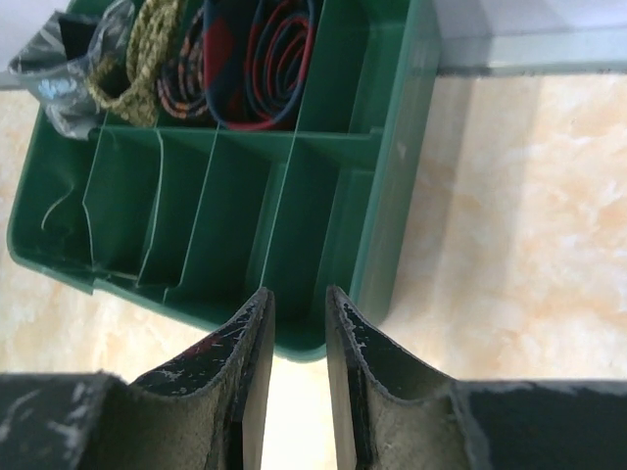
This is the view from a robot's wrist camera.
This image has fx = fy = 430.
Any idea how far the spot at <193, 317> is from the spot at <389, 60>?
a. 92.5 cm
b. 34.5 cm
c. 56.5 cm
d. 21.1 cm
d
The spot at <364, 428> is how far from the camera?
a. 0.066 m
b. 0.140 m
a
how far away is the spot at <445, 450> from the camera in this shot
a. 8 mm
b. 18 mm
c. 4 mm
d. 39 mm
d
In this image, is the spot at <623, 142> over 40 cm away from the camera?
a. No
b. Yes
a
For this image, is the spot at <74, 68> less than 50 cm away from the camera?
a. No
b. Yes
b
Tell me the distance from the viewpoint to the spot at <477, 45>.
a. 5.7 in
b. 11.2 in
b
